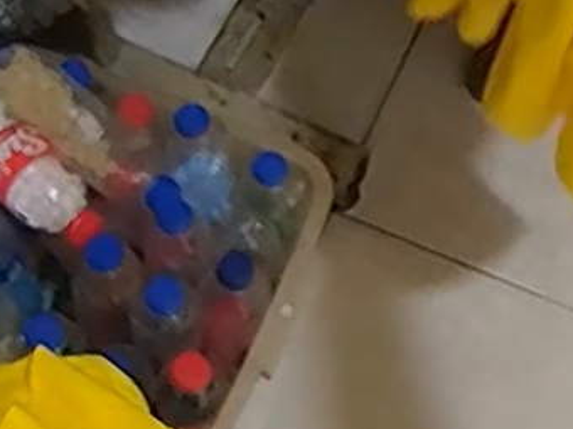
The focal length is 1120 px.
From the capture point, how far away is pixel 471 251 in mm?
1205

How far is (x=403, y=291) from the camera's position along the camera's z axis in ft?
3.797

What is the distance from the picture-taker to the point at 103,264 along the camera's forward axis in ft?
2.990

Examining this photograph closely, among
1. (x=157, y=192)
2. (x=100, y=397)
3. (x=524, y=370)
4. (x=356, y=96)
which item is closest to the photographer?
(x=100, y=397)

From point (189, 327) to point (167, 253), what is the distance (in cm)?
7.1

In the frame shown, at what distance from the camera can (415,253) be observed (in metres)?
1.164

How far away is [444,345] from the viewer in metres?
1.138

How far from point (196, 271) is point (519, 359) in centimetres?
34.8

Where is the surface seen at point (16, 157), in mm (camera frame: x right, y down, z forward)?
(-220, -47, 912)

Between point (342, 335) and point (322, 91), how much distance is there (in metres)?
0.288

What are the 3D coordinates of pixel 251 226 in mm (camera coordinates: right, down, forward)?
(-31, 11, 1012)

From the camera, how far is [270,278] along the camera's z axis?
3.266ft

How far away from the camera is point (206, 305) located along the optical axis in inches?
38.74

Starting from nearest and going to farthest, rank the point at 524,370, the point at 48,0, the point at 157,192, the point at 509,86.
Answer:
the point at 509,86 < the point at 157,192 < the point at 48,0 < the point at 524,370

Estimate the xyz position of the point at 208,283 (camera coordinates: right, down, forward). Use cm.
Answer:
(-6.9, 6.1, 99.0)

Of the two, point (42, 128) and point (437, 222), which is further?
point (437, 222)

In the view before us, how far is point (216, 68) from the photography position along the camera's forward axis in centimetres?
127.3

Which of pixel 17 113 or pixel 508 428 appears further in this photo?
pixel 508 428

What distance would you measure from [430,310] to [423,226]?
11.1 cm

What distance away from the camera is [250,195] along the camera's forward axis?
1013 millimetres

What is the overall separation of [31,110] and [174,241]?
0.582 feet

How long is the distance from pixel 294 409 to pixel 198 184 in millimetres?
274

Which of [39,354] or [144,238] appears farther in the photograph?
[144,238]
